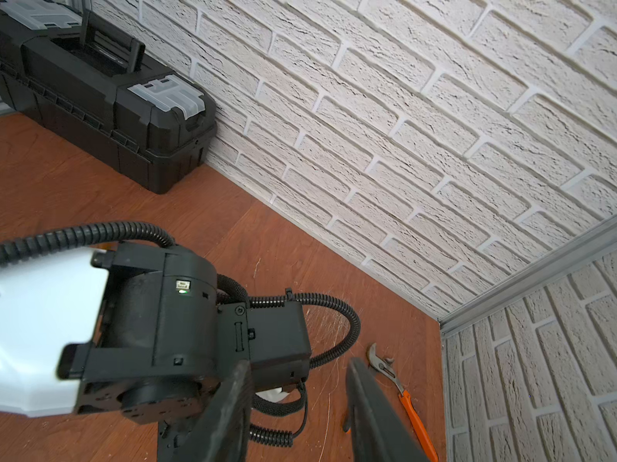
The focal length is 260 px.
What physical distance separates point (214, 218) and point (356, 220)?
0.353 metres

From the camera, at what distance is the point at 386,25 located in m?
0.449

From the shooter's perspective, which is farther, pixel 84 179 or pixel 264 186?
pixel 264 186

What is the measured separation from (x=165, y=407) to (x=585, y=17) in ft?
2.122

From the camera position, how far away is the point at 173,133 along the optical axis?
1.606ft

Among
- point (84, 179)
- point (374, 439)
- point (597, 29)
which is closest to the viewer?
point (374, 439)

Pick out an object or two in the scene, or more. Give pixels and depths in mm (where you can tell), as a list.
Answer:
- small green light (184,292): 154 mm
- black ribbed cable (64,236)

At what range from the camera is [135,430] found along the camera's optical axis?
13.39 inches

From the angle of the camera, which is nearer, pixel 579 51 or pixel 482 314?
pixel 579 51

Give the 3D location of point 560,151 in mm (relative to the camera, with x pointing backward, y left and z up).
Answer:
(-464, -440, 131)

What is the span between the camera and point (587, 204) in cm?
49.3

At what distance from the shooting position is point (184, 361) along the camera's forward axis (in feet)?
0.453

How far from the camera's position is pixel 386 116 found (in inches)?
20.71

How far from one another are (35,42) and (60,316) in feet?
2.033

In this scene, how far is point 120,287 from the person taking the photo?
14.1cm

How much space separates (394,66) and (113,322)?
1.775ft

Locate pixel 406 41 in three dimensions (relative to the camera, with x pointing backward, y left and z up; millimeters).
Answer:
(-451, -169, 309)

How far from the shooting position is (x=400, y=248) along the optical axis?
2.242 feet
